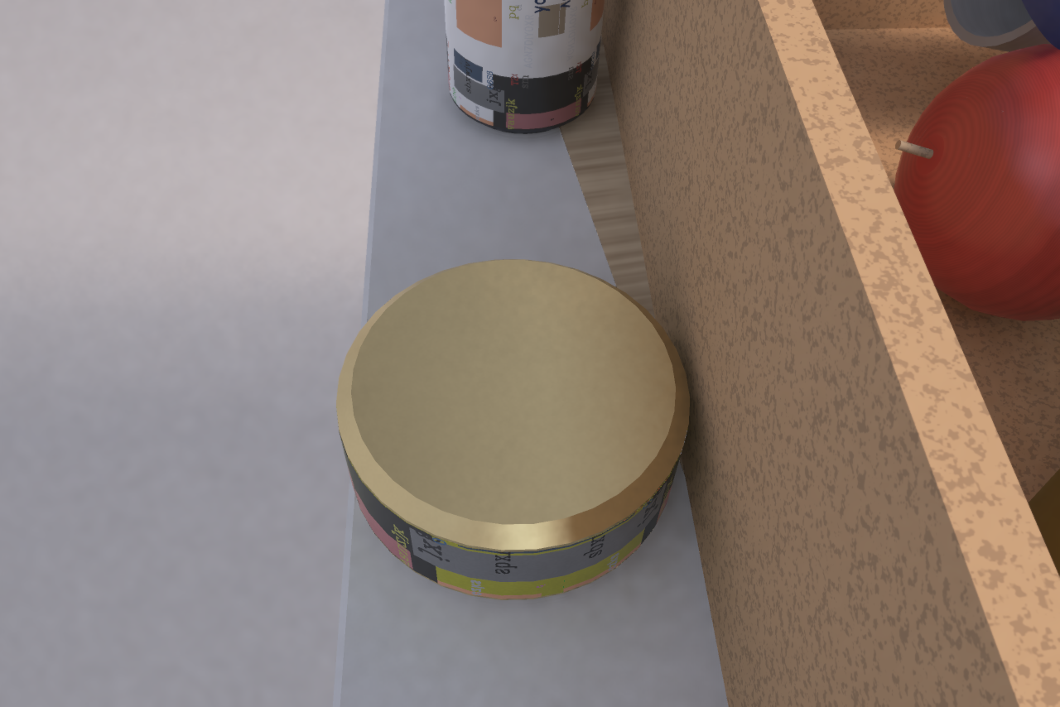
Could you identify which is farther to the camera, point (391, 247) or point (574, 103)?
point (574, 103)

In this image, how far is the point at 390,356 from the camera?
9.04 inches

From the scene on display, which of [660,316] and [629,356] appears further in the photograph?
[660,316]

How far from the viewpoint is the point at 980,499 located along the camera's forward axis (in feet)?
0.37

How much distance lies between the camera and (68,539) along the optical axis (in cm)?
89.3

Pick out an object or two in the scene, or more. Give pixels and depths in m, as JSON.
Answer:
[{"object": "can", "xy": [513, 426], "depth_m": 0.218}]

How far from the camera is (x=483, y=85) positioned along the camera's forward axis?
317mm

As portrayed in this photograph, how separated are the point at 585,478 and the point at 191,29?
4.492 feet

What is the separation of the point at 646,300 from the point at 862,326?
0.510ft

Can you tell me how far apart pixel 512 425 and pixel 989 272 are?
13.2cm

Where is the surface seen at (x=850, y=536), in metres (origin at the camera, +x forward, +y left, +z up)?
(0.141, -0.047, -0.027)

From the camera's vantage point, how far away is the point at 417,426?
21.8 cm

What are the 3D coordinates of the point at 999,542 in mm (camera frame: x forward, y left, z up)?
(109, -54, -22)

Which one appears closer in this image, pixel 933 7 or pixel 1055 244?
pixel 1055 244

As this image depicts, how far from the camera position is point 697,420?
235mm

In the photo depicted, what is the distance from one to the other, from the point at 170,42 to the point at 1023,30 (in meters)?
1.32

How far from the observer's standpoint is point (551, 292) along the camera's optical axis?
24.3 centimetres

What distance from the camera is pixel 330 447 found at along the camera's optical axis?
37.84 inches
